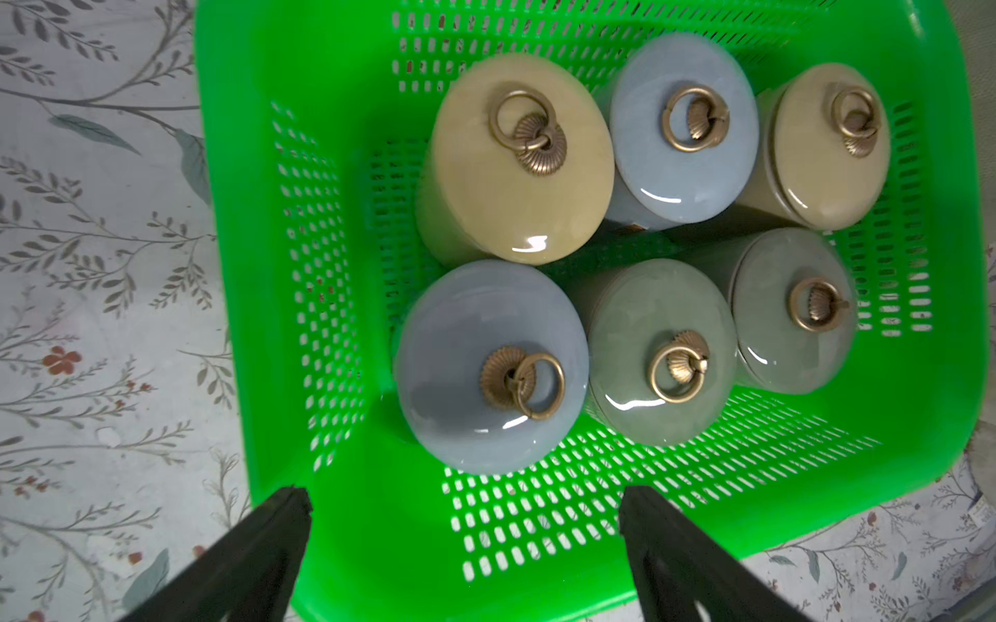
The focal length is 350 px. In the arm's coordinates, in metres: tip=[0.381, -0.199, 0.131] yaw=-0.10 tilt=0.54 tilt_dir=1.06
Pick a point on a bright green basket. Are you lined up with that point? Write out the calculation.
Bright green basket: at (258, 215)
Going straight down, the gripper lands at: (453, 456)
Error right in the image ≈ -0.063 m
Error up in the image ≈ 0.078 m
Image right, in the arm's axes = (cos(yaw), sin(yaw)) = (cos(-0.10), sin(-0.10)) = (0.995, -0.100)
Image up, in the arm's axes = (-sin(yaw), cos(yaw)) = (0.100, 0.995)
Move = error right × image right + error up × image up = -0.063 × (0.995, -0.100) + 0.078 × (0.100, 0.995) = (-0.055, 0.084) m
New position = tip + move = (0.381, -0.199) + (-0.055, 0.084) = (0.326, -0.115) m
Distance to move = √((-0.055)² + 0.084²) = 0.100 m
Lined up (within 0.02 m)? 0.100 ≥ 0.02, so no
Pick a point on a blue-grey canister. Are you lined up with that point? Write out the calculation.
Blue-grey canister: at (490, 366)
Going straight down, the gripper lands at: (453, 456)
Error right in the image ≈ 0.012 m
Error up in the image ≈ 0.030 m
Image right, in the arm's axes = (cos(yaw), sin(yaw)) = (cos(-0.10), sin(-0.10)) = (0.995, -0.100)
Image up, in the arm's axes = (-sin(yaw), cos(yaw)) = (0.100, 0.995)
Move = error right × image right + error up × image up = 0.012 × (0.995, -0.100) + 0.030 × (0.100, 0.995) = (0.015, 0.029) m
New position = tip + move = (0.381, -0.199) + (0.015, 0.029) = (0.396, -0.170) m
Distance to move = √(0.015² + 0.029²) = 0.033 m
Lined up (within 0.02 m)? 0.033 ≥ 0.02, so no
